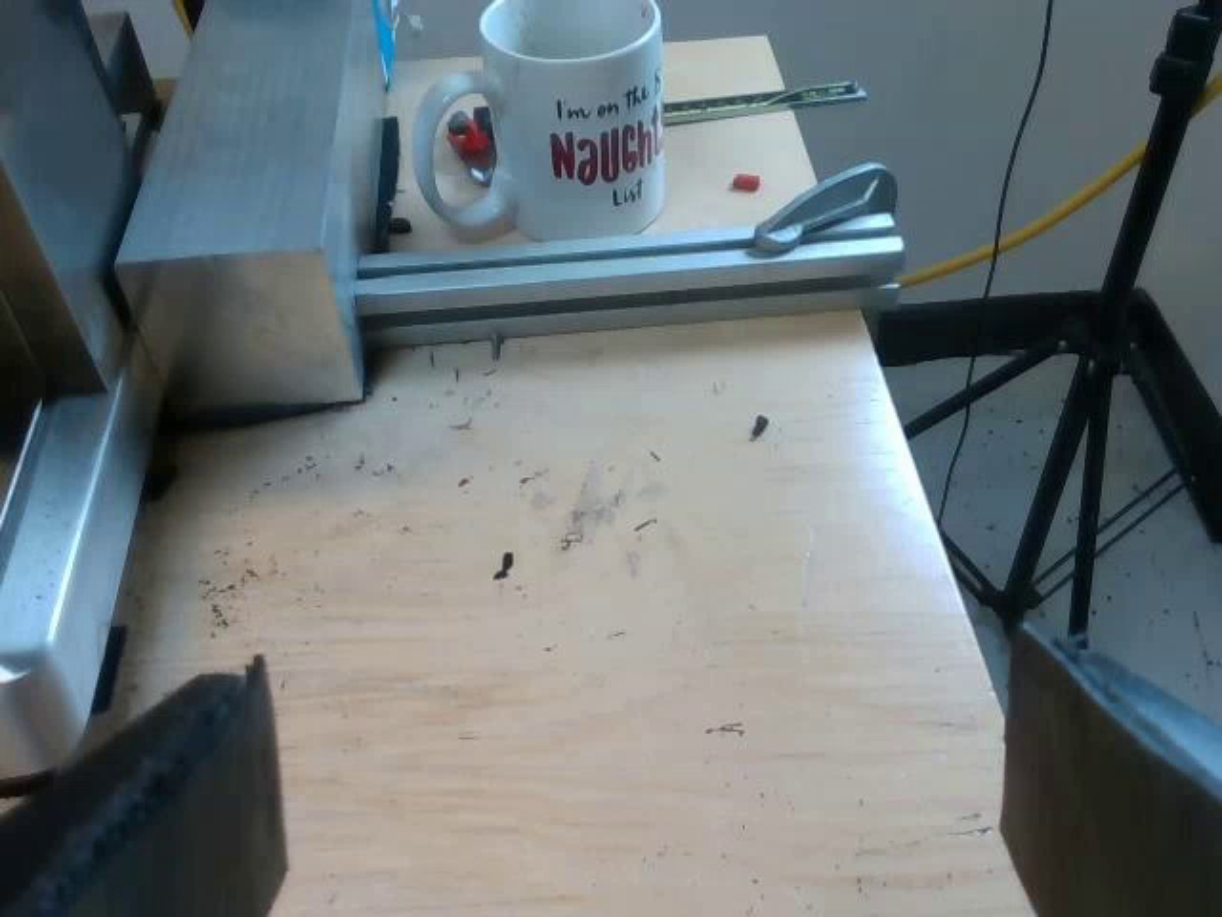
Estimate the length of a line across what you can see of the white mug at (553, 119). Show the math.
True span ≈ 11.1 cm
Edges: (417, 119), (661, 119)
Apparent span = 661 - 417 = 244 px
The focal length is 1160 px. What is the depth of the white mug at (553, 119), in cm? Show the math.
Distance from the camera = focal length · true span / apparent span = 1160 · 11.1 / 244 = 52.8 cm
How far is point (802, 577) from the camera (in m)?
0.422
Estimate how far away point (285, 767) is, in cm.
37.8
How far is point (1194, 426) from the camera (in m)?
1.485
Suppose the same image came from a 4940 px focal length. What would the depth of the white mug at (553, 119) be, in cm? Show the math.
Distance from the camera = focal length · true span / apparent span = 4940 · 11.1 / 244 = 224.7 cm
